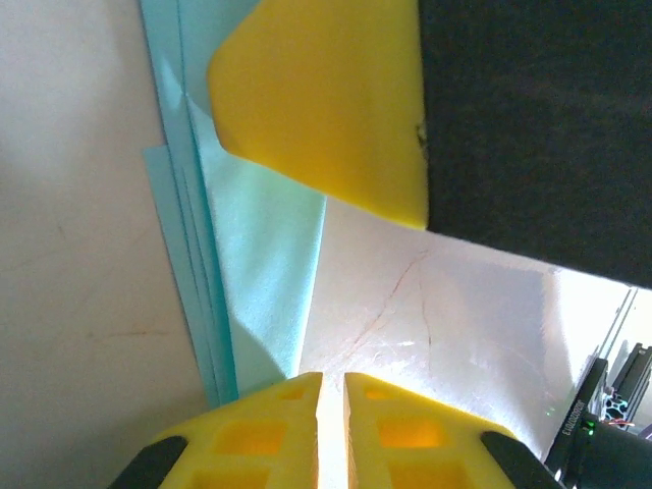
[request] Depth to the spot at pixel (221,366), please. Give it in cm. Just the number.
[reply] 8.6
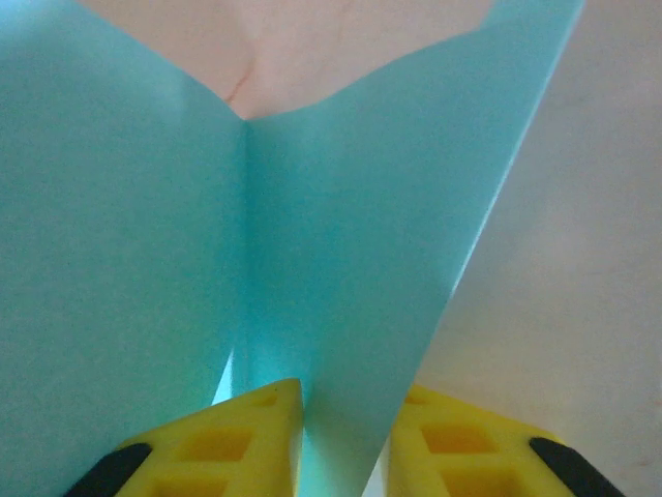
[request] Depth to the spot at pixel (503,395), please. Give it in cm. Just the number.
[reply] 8.0
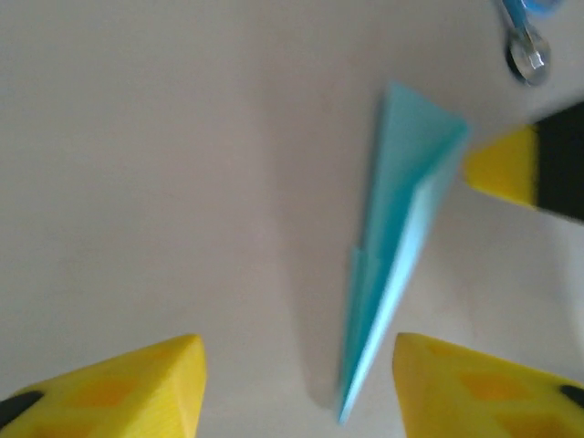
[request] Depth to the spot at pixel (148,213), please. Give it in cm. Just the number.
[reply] 15.5
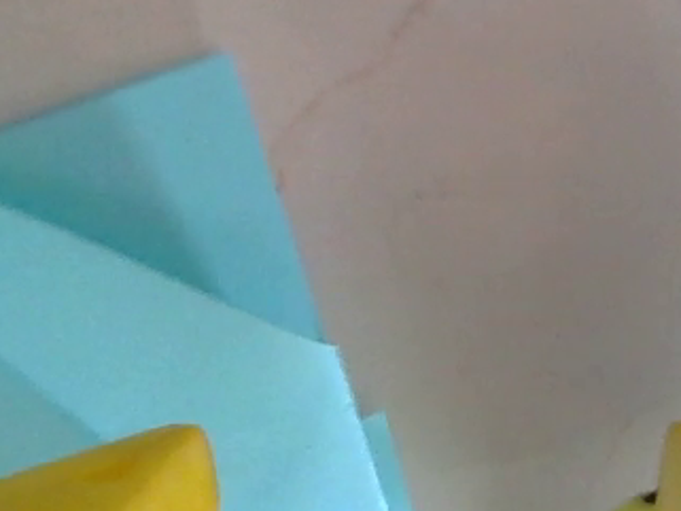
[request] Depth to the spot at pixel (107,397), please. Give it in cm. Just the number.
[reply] 18.6
